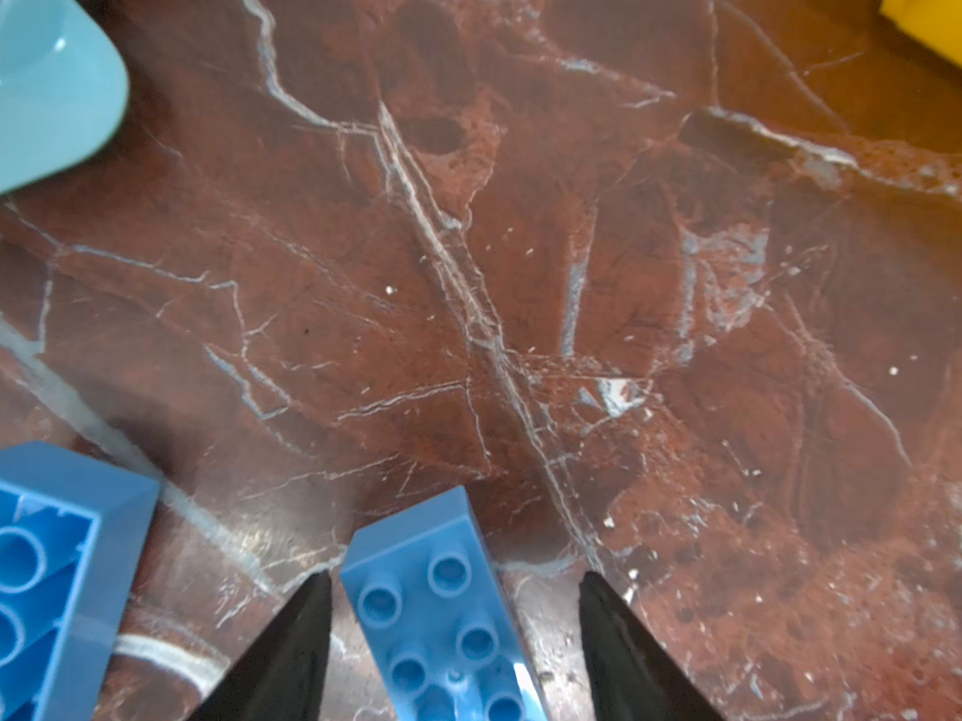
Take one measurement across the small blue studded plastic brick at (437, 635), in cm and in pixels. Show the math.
True span ≈ 3.1 cm
Opposite edges: (374, 659), (507, 609)
Apparent span = √((507 - 374)² + (659 - 609)²) = 142 px
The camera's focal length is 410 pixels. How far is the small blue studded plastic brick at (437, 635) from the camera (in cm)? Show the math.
Distance from the camera = focal length × true span / apparent span = 410 × 3.1 / 142 = 9.0 cm
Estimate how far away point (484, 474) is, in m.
0.110
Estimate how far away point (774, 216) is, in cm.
10.8
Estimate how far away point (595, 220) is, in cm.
10.6
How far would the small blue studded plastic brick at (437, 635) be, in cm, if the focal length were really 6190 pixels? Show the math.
Distance from the camera = focal length × true span / apparent span = 6190 × 3.1 / 142 = 135.1 cm
